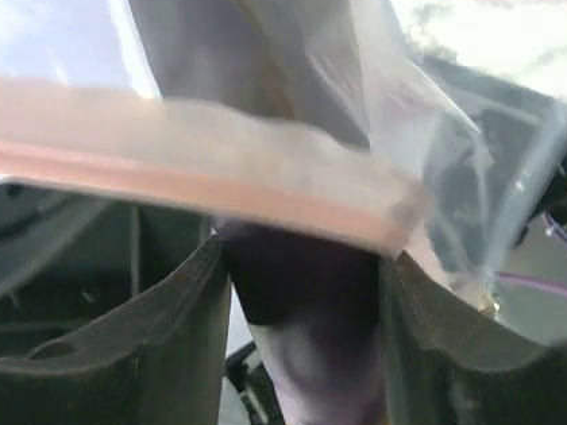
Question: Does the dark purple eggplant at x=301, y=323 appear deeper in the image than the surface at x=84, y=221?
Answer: no

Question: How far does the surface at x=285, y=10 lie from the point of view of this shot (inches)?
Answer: Looks like 4.6 inches.

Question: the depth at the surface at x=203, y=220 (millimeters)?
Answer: Roughly 178 millimeters from the viewpoint.

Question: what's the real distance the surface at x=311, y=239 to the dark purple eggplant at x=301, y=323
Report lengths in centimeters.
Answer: Around 2.4 centimeters, point to point.

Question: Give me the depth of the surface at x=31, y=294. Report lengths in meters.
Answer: It's roughly 0.191 meters from the lens.

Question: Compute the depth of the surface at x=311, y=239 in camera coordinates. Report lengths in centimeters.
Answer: It's roughly 12.3 centimeters from the lens.

